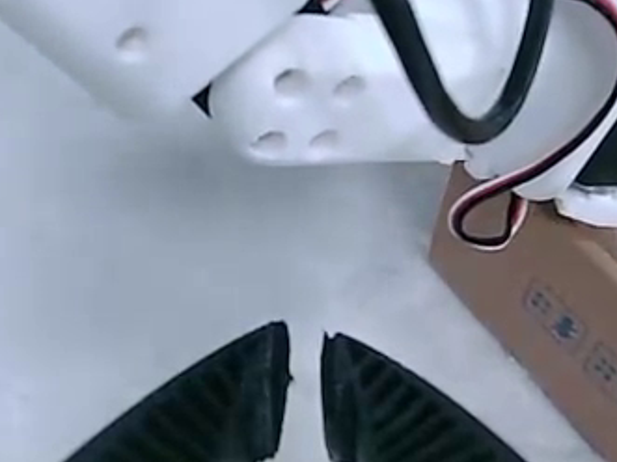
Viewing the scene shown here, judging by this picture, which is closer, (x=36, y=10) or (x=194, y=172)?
(x=36, y=10)

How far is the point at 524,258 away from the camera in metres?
0.209

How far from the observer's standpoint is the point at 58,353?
225mm

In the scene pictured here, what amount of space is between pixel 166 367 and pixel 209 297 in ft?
0.084

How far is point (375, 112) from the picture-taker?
136 millimetres

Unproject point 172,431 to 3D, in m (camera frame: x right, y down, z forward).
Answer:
(-0.018, 0.026, 0.110)

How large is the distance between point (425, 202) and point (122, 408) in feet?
0.384

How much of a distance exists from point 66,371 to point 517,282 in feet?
0.392

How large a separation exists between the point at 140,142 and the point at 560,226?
144 millimetres

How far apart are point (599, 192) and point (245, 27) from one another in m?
0.093

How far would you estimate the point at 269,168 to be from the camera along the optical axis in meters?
0.277

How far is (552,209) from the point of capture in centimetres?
19.6

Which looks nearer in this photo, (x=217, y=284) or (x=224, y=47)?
(x=224, y=47)

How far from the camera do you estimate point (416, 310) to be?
24.5cm

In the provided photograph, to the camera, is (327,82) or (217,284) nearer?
(327,82)

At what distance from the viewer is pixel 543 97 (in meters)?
0.160

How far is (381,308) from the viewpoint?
0.244 m

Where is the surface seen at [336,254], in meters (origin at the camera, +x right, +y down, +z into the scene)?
(0.009, 0.007, 0.255)

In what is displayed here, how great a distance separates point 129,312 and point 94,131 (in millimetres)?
74

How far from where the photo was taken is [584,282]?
193 mm

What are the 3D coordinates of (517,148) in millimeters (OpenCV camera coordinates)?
(41, -17, 165)
